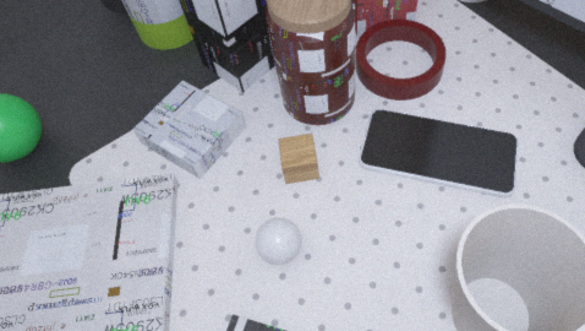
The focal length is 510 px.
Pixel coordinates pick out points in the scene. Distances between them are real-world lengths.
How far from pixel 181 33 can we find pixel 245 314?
32.5 centimetres

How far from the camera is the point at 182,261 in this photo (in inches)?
18.15

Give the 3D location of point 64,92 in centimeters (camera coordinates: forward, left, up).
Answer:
(57.9, 24.9, 8.1)

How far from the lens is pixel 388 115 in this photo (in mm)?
506

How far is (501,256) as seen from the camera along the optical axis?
0.387 metres

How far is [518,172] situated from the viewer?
0.467 metres

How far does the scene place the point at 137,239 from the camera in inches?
18.10

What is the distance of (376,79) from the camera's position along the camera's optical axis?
512 millimetres

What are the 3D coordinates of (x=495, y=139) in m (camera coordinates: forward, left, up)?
(0.479, -0.198, 0.026)

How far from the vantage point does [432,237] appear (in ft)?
1.460

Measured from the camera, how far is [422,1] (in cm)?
59.6
